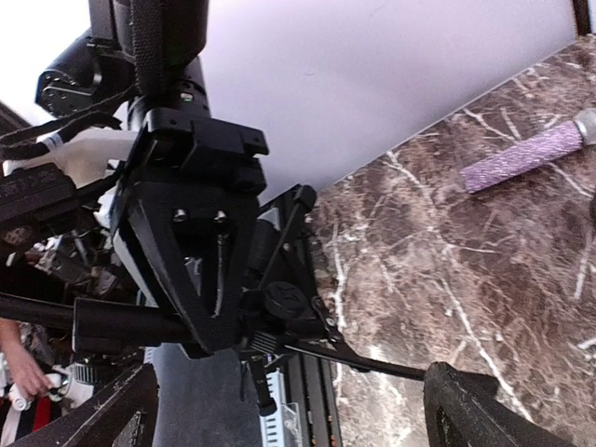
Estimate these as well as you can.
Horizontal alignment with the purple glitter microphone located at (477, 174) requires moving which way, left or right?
Right
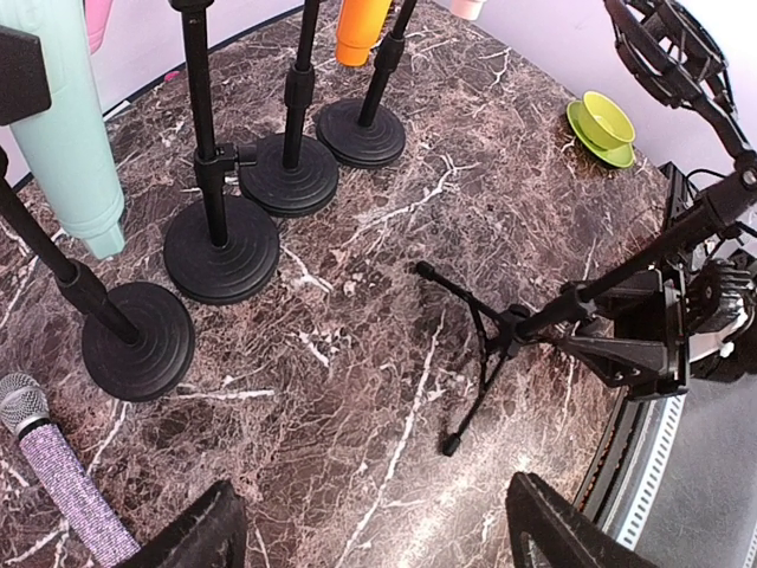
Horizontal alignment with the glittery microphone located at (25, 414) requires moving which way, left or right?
Left
